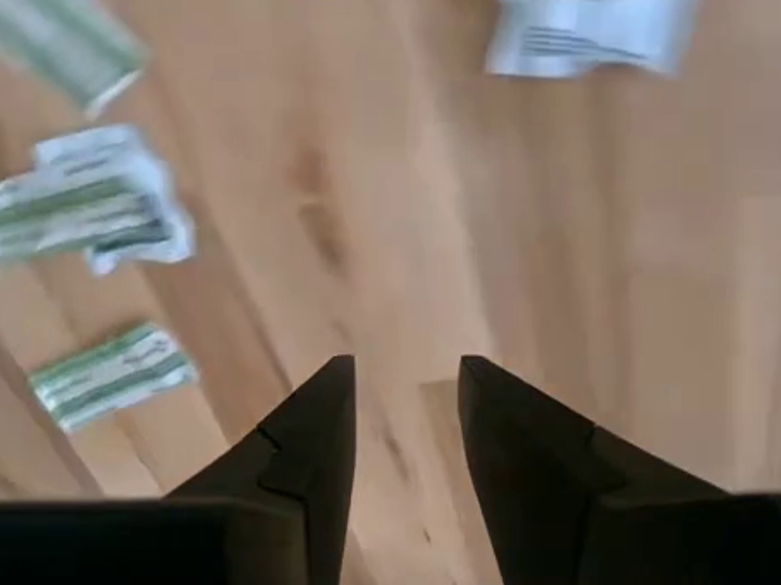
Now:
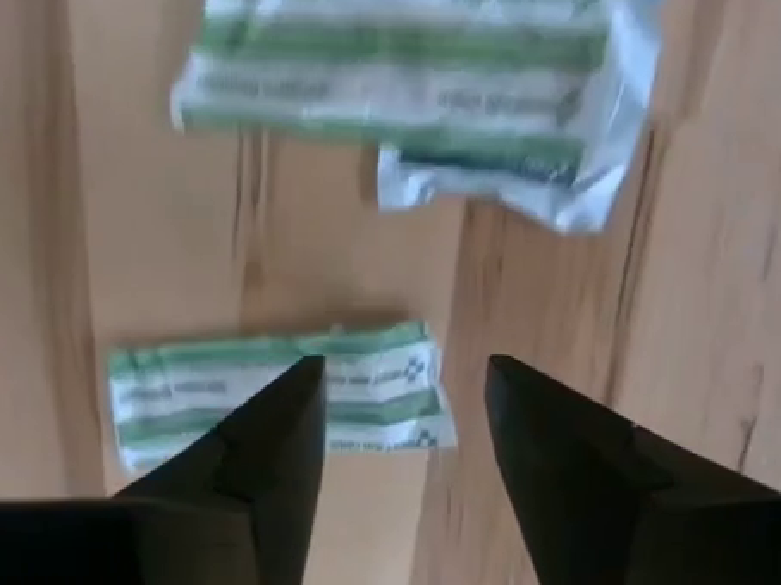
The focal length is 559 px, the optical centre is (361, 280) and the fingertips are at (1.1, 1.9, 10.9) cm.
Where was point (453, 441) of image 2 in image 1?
[197, 373]
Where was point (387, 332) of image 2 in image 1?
[135, 331]
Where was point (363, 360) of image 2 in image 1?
[133, 348]
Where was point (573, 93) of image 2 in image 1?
[138, 200]
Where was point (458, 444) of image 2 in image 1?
[201, 374]
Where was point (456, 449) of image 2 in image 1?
[202, 376]
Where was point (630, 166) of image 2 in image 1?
[190, 219]
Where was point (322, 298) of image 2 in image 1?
[102, 324]
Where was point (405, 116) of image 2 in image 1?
[78, 234]
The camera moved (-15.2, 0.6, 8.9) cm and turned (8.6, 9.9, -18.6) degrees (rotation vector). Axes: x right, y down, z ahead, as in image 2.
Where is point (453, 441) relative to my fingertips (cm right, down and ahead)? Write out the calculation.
Match in image 1: (197, 373)
Lens distortion: small
Without the rotation = (197, 373) rotated by (-8.6, -9.9, 18.6) degrees = (41, 390)
Disparity in x = 41 - 453 = -412 px
Pixels from centre = 41 - 361 = -320 px
Depth = (focal length * move right - pixels from centre * move ahead) / disparity = (559 * (-15.2) - (-320) * 8.9) / (-412) = (-8496.8 - (-2848)) / (-412) = -5648.8 / (-412) = 13.7 cm
Right of the camera = (x - centre x) * depth / focal length = (453 - 361) * 13.7 / 559 = 2.3 cm
Down from the camera = (y - centre y) * depth / focal length = (441 - 280) * 13.7 / 559 = 3.9 cm
Offset = (right, down, depth) - fingertips = (2.3, 3.9, 13.7) - (1.1, 1.9, 10.9) = (1.2, 2.0, 2.8) cm
If I closed now, would that point be between the fingertips? no
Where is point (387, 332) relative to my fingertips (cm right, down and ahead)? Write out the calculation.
Match in image 1: (135, 331)
Lens distortion: small
Without the rotation = (135, 331) rotated by (-8.6, -9.9, 18.6) degrees = (-10, 324)
Disparity in x = -10 - 387 = -397 px
Pixels from centre = -10 - 361 = -371 px
Depth = (focal length * move right - pixels from centre * move ahead) / disparity = (559 * (-15.2) - (-371) * 8.9) / (-397) = (-8496.8 - (-3301.9)) / (-397) = -5194.9 / (-397) = 13.1 cm
Right of the camera = (x - centre x) * depth / focal length = (387 - 361) * 13.1 / 559 = 0.6 cm
Down from the camera = (y - centre y) * depth / focal length = (332 - 280) * 13.1 / 559 = 1.2 cm
Offset = (right, down, depth) - fingertips = (0.6, 1.2, 13.1) - (1.1, 1.9, 10.9) = (-0.5, -0.7, 2.2) cm
If I closed now, would that point be between the fingertips? no
